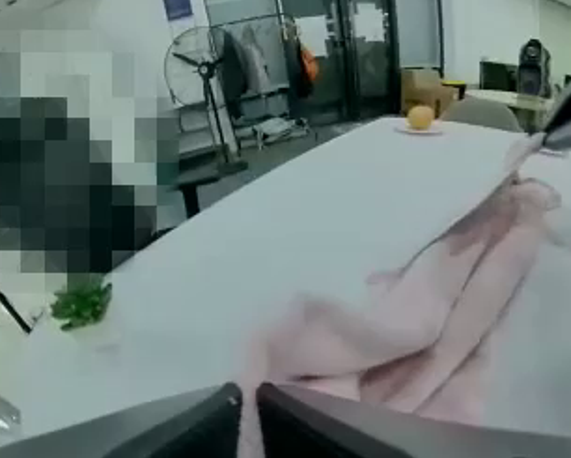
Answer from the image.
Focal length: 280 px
(1) How far do you reckon the towel @ (448, 316) is from the point at (107, 58) in metres?
Solution: 3.48 m.
(2) Say whether the towel @ (448, 316) is located less than 0.3 m from the camera that shot this. (Y/N)
Solution: Y.
(3) I'd like the distance from the camera to the point at (340, 146). Use metres.
Solution: 0.71 m.
(4) am i right that the point at (398, 146) is further from camera than the point at (217, 156)
(Y/N)
Solution: N.
